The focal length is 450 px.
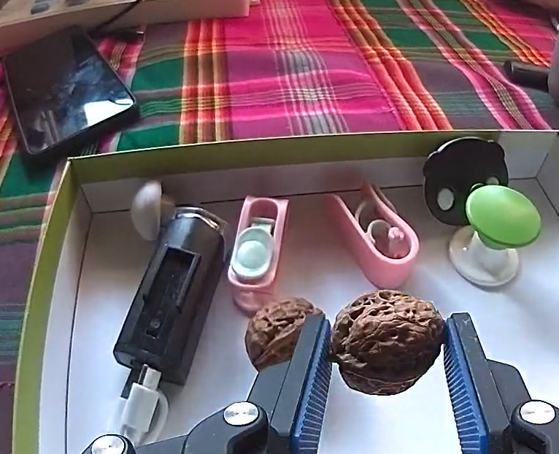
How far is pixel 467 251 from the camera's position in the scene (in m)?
0.185

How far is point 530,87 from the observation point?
0.287m

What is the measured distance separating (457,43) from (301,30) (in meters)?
0.129

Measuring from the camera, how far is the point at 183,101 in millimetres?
266

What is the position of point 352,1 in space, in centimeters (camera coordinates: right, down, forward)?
(6.0, -20.9, 37.7)

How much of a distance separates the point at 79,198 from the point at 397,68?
0.221 m

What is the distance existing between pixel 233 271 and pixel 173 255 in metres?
0.024

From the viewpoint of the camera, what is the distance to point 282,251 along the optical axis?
0.193 m

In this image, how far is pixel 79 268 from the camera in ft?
0.611

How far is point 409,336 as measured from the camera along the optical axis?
10.4 cm

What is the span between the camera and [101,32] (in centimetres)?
33.7

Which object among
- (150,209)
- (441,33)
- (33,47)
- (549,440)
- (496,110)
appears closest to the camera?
(549,440)

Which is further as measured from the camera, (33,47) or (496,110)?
(33,47)

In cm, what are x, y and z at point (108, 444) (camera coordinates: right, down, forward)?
(-3.5, 4.1, 7.6)

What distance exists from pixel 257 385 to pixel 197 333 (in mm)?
72

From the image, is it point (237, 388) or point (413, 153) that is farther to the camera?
point (413, 153)

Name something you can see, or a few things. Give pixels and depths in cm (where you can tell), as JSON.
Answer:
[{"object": "brown walnut", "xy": [384, 339], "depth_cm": 10.5}, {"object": "white cable", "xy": [136, 412]}, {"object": "green-topped stand", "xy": [496, 228], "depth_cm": 16.0}, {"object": "black disc", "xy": [463, 174], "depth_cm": 19.0}, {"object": "phone", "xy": [66, 90], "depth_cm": 26.6}, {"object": "green-rimmed box", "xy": [44, 243], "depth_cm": 15.5}]

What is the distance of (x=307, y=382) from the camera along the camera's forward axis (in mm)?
94
